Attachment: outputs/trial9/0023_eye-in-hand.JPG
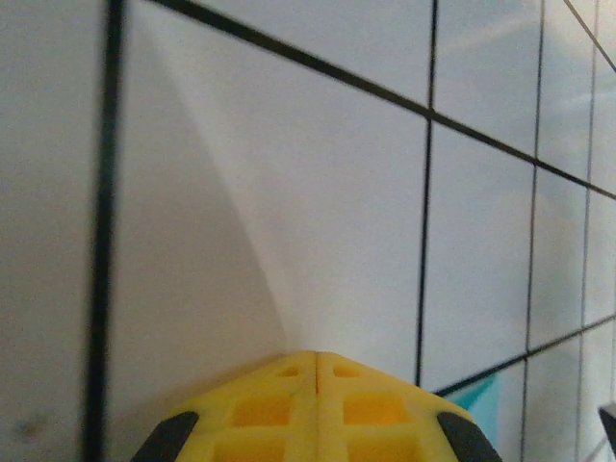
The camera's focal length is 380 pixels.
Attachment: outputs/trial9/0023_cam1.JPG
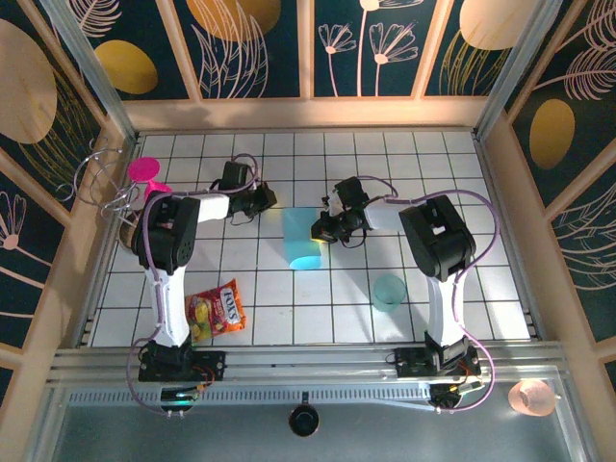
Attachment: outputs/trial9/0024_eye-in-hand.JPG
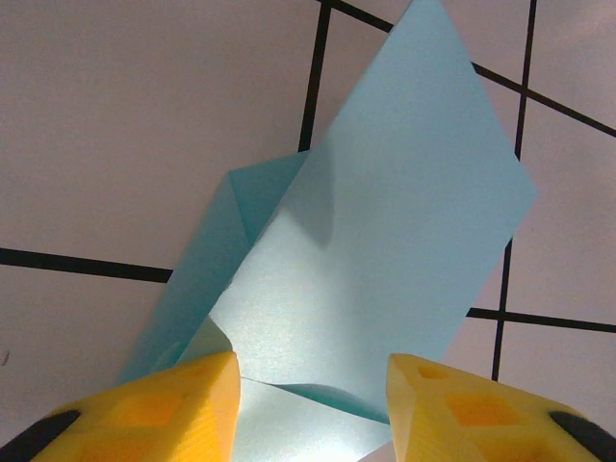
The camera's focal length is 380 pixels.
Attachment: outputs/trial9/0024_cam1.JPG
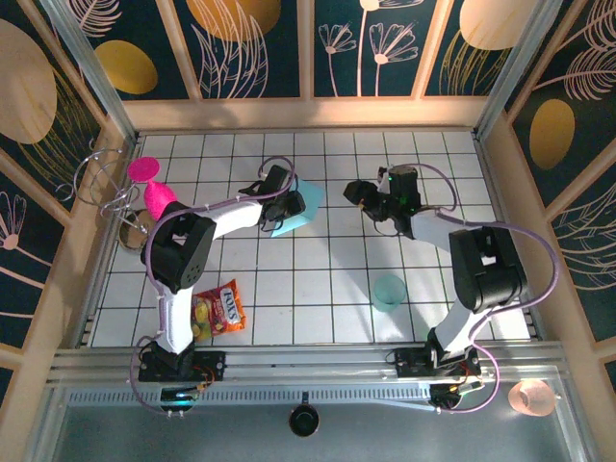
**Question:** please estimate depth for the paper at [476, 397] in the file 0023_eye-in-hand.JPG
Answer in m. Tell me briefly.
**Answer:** 0.160m.

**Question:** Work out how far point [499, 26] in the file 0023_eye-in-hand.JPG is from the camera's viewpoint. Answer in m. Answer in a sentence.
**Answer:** Point [499, 26] in the file 0023_eye-in-hand.JPG sits about 0.163m away.

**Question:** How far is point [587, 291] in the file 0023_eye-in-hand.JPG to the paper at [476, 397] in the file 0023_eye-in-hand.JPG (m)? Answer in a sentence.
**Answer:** They're about 0.168m apart.

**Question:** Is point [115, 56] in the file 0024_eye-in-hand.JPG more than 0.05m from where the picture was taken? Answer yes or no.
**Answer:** Yes.

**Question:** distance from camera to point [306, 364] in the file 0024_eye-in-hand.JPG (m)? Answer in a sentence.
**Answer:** The depth is 0.112m.

